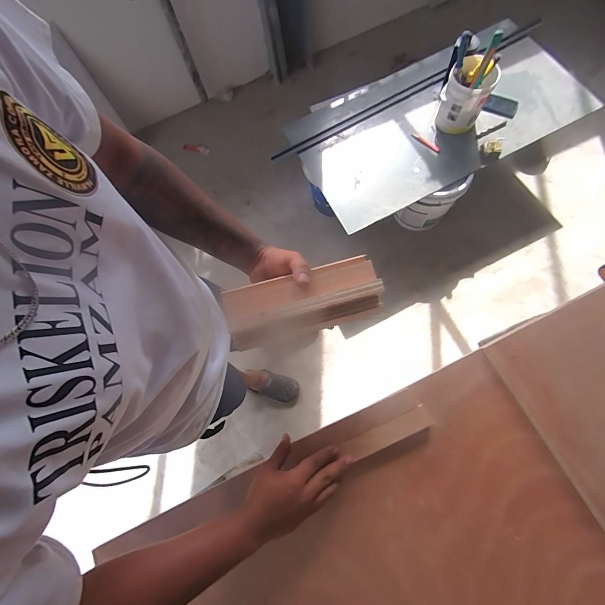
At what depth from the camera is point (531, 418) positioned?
0.489 m

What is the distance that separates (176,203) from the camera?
419 mm

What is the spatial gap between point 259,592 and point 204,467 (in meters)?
0.990

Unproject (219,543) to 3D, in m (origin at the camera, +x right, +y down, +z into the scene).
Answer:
(-0.110, 0.319, 0.396)

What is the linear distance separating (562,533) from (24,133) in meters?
0.776

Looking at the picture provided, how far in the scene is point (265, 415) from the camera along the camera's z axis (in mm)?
1379

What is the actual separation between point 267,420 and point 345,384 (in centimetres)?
39.4

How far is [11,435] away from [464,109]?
5.170ft

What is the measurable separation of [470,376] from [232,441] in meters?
1.157

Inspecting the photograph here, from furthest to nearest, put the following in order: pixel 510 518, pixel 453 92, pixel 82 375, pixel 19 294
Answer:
pixel 453 92 → pixel 510 518 → pixel 82 375 → pixel 19 294

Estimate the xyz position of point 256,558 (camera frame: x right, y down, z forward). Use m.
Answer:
(-0.072, 0.399, 0.467)

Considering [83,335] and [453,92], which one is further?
[453,92]

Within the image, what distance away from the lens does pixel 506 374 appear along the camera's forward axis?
50.9 centimetres

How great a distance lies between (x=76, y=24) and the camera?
130.7 centimetres

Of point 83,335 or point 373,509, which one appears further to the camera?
point 373,509

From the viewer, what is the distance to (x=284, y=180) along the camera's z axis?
1676mm

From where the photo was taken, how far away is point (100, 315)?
257mm

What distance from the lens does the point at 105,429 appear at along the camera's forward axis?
253 mm

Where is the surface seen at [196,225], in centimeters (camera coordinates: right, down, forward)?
(-15.5, -11.2, 43.9)

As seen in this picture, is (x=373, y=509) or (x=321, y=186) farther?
(x=321, y=186)

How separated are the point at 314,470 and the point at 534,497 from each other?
34.2 centimetres

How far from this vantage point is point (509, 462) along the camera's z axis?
479mm

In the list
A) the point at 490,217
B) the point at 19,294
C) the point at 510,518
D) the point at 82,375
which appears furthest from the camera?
the point at 490,217
